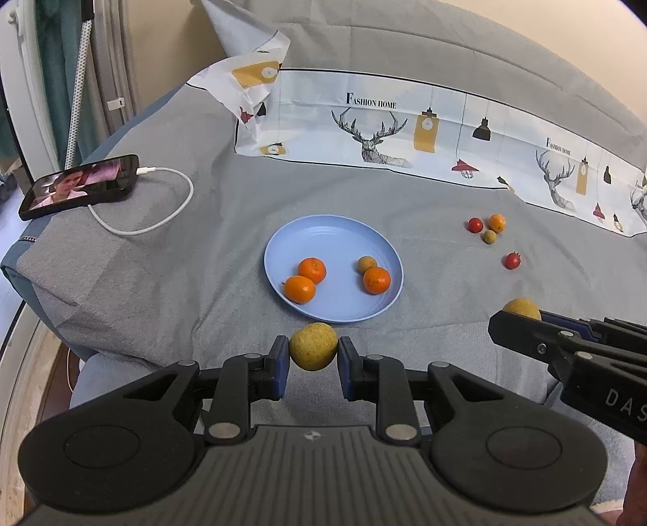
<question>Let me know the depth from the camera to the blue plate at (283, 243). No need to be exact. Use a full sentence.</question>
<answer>From the viewpoint of this photo, the blue plate at (283, 243) is 45 cm away.</answer>
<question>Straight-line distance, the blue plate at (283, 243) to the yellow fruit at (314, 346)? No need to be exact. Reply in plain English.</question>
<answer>Straight-line distance, the blue plate at (283, 243) to the yellow fruit at (314, 346): 32 cm.</answer>
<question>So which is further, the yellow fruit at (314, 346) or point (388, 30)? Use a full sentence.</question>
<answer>Of the yellow fruit at (314, 346) and point (388, 30), the more distant from the viewpoint is point (388, 30).</answer>
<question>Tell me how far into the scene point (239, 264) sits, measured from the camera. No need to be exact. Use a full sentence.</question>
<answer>From the lens, point (239, 264) is about 42 cm away.</answer>
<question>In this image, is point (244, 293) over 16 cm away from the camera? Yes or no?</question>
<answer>Yes</answer>
